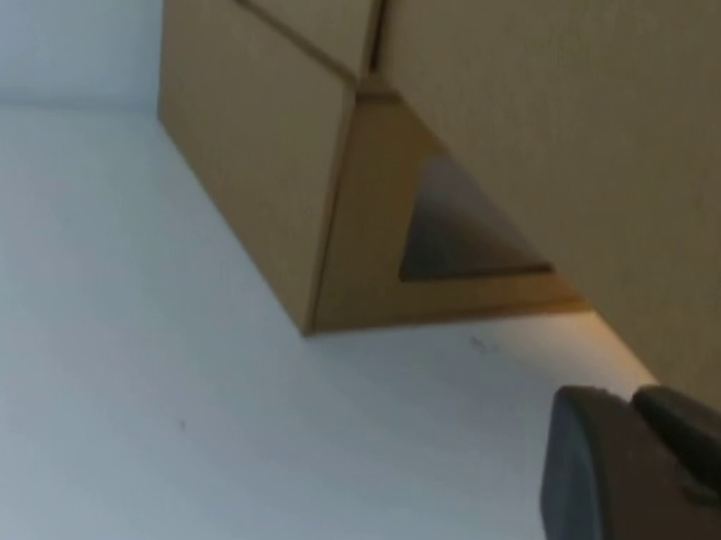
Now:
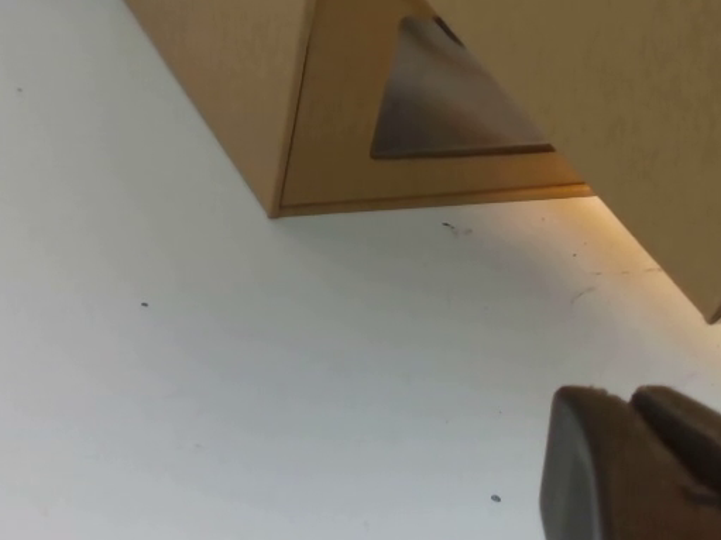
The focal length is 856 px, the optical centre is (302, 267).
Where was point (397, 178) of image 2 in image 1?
[420, 297]
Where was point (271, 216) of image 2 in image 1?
[304, 333]
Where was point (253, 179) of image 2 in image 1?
[287, 299]
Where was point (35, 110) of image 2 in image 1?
[88, 236]
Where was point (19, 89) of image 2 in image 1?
[72, 216]
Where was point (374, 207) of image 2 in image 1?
[400, 324]
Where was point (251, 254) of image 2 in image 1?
[287, 371]
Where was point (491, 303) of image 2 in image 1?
[512, 417]
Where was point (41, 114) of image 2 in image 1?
[93, 240]
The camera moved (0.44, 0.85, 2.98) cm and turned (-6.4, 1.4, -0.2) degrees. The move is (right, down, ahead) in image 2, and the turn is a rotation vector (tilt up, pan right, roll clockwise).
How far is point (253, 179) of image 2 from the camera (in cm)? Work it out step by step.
In image 1: (287, 299)
Lens distortion: small
With the camera's turn undone = (287, 299) rotated by (6.4, -1.4, 0.2) degrees = (266, 203)
Disparity in y = 203 - 179 = 24 px
Pixels from centre = 203 - 267 = -64 px
Depth = (focal length * move down - pixels from centre * move ahead) / disparity = (856 * 0.85 - (-64) * 2.98) / 24 = (727.6 - (-190.72)) / 24 = 918.32 / 24 = 38.3 cm
